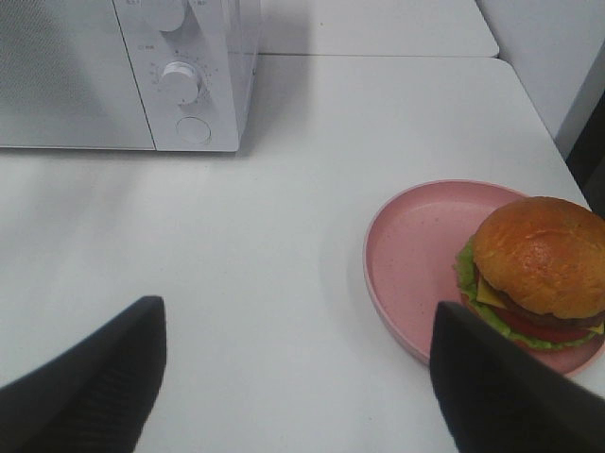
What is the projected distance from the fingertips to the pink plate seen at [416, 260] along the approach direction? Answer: Approximately 280 millimetres
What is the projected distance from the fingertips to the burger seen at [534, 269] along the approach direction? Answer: Approximately 170 millimetres
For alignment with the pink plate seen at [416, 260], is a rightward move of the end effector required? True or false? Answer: True
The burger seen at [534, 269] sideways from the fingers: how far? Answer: Right: 153 millimetres
